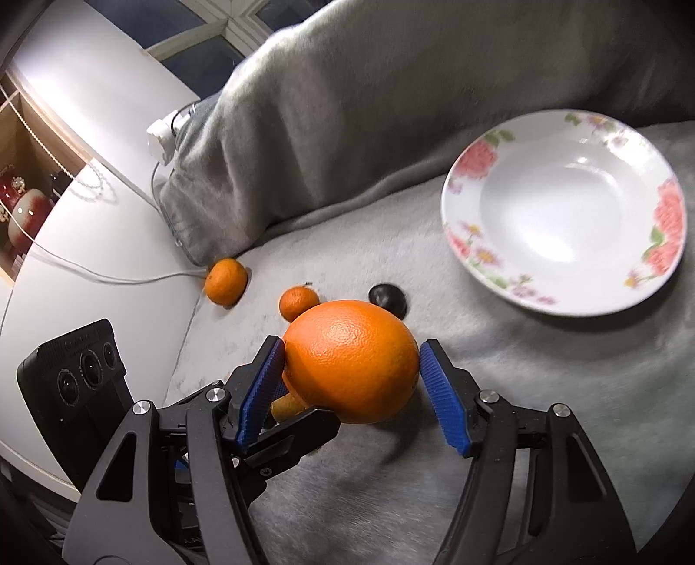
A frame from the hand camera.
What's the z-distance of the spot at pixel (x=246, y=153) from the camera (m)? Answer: The camera is 0.262 meters from the spot at pixel (x=246, y=153).
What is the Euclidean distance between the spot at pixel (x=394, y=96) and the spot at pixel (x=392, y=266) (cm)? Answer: About 14.6 centimeters apart.
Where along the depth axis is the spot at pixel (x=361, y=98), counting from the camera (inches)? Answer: Roughly 7.6 inches.
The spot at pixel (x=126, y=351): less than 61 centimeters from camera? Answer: Yes.
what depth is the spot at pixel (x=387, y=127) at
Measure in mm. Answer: Around 217 millimeters.
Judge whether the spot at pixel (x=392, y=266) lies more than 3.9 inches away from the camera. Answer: Yes.
